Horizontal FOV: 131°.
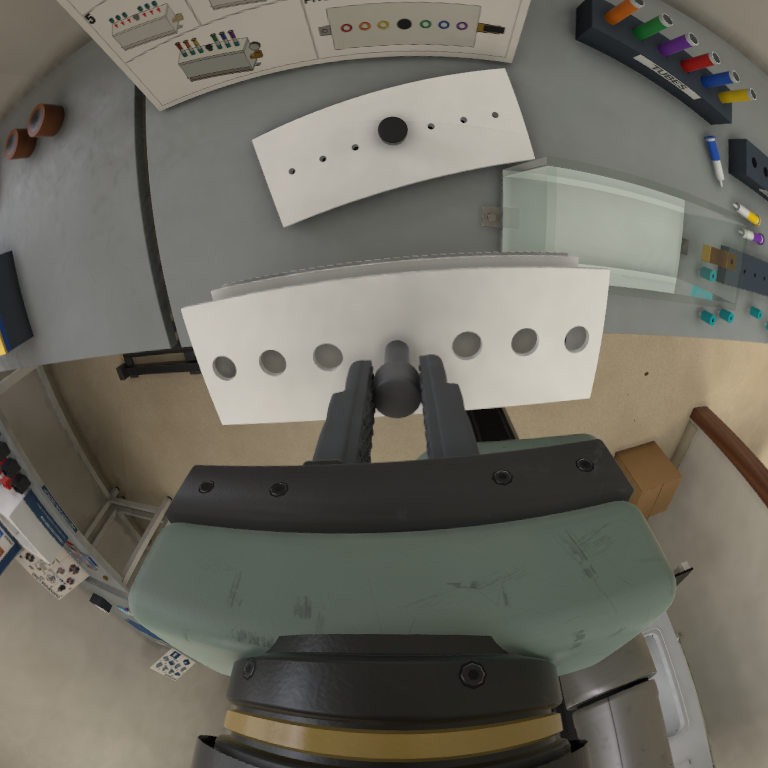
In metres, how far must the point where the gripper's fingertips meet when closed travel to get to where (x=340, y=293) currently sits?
0.05

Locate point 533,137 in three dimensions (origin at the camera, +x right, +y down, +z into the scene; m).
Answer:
(0.166, -0.274, 0.277)

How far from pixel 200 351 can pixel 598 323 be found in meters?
0.25

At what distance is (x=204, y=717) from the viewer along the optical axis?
1.99m

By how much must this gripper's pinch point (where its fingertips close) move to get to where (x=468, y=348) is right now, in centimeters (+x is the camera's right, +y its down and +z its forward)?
(5.3, -2.1, 6.5)

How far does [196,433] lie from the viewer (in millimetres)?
1541

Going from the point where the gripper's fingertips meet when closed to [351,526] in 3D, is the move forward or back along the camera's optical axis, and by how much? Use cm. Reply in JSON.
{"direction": "back", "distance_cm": 10.2}

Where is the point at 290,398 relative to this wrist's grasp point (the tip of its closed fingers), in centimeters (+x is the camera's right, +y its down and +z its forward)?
(-6.5, 1.3, 4.3)

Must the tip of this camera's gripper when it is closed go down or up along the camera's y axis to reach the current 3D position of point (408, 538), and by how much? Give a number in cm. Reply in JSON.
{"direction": "down", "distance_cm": 3.3}

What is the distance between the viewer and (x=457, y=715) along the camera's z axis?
25mm

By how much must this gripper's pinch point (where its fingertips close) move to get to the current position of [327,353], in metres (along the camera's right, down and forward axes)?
(-0.046, -0.017, 0.071)

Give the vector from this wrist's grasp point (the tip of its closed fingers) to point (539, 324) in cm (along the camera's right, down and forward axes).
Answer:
(8.2, -3.0, 1.2)

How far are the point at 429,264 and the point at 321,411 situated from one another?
11.5cm

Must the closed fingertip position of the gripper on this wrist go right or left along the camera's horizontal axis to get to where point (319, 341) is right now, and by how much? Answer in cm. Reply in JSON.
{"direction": "left", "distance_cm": 4.3}

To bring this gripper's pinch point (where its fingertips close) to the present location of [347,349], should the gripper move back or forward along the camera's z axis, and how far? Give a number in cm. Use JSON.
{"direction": "forward", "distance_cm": 2.5}

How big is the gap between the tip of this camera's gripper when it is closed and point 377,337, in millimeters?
31

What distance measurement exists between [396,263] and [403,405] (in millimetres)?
101

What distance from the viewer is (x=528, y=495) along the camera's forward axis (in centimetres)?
6.3

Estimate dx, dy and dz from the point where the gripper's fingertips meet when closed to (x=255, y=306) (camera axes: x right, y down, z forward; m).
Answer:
(-0.079, -0.040, 0.013)

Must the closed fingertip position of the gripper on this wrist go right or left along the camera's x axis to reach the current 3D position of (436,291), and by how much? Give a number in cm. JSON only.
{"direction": "right", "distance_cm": 2.1}
